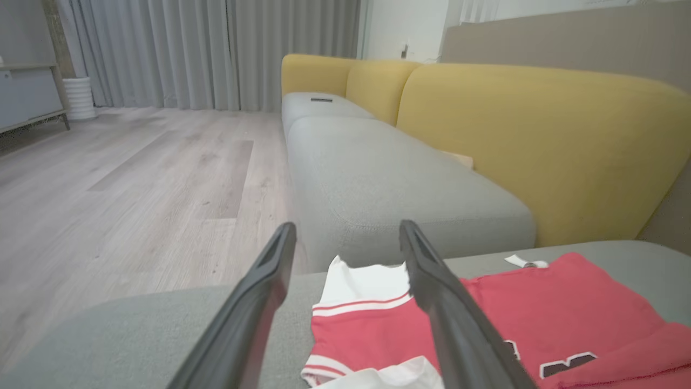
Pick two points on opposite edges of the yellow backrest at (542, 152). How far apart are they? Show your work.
Actual size ≈ 46.4 cm
Edges: (537, 227), (548, 68)
Size in the image = √((548 − 537)² + (227 − 68)²) = 159 px
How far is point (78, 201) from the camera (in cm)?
112.5
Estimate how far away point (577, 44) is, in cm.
86.9
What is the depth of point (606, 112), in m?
0.566
